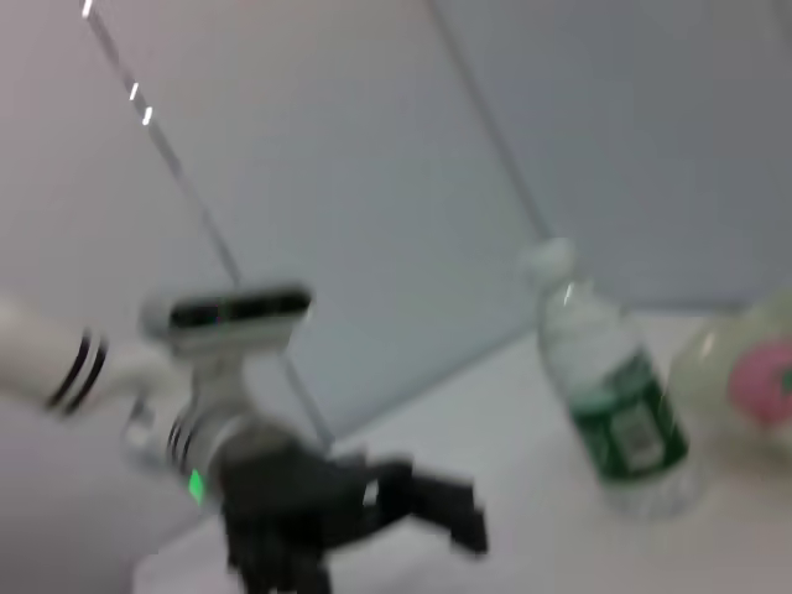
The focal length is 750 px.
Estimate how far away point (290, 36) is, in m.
0.835
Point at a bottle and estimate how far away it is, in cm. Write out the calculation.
Location: (595, 358)
Endpoints: (543, 245), (667, 515)
Size in the image = √((667 − 543)² + (515 − 245)²) = 297 px
Real size ≈ 17.3 cm
Depth = focal length × real size / size in the image = 750 × 17.3 / 297 = 43.7 cm
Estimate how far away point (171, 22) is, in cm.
80.2
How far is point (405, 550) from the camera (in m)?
0.546
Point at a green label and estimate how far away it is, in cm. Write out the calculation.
Location: (634, 438)
Endpoints: (605, 380), (651, 475)
Size in the image = √((651 − 605)² + (475 − 380)²) = 106 px
Real size ≈ 6.2 cm
Depth = focal length × real size / size in the image = 750 × 6.2 / 106 = 43.9 cm
